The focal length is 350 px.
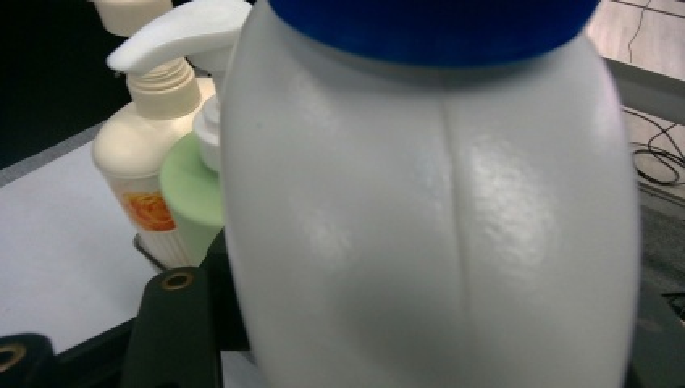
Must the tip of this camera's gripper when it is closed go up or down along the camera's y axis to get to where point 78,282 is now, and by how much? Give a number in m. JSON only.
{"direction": "down", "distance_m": 0.076}

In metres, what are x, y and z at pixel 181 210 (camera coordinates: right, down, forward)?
(-0.071, 0.008, 0.155)

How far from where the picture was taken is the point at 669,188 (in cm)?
149.1

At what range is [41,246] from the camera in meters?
0.345

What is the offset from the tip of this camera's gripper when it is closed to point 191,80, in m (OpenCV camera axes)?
(-0.091, -0.069, 0.079)

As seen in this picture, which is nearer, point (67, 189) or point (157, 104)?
point (157, 104)

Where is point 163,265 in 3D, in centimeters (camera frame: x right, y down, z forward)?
(-13.2, 5.4, 25.9)

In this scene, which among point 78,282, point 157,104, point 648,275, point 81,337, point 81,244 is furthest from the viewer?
point 648,275

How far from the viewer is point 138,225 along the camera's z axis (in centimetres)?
22.5

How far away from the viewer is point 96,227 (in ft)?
1.192

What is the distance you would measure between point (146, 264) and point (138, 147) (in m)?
0.194

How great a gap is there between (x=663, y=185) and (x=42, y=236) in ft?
6.647

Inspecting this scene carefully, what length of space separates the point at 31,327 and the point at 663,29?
2.215 m

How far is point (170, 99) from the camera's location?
188 mm

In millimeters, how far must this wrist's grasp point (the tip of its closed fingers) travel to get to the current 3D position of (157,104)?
143

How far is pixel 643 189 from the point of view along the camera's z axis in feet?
4.881

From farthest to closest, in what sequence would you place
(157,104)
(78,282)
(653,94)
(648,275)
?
(653,94) > (648,275) > (78,282) > (157,104)

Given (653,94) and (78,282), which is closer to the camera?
(78,282)

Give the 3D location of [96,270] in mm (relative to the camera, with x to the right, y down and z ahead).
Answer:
(-234, 74, 331)

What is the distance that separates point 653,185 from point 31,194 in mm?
2013

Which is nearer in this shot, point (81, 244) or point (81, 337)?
point (81, 337)

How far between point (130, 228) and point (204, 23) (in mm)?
315

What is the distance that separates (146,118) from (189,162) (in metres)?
0.049

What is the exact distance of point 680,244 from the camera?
4.291 ft

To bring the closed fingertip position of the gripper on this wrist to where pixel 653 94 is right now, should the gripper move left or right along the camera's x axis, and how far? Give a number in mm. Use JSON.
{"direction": "right", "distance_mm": 1233}

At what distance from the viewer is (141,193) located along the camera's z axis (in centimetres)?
19.8

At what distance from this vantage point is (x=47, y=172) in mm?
408
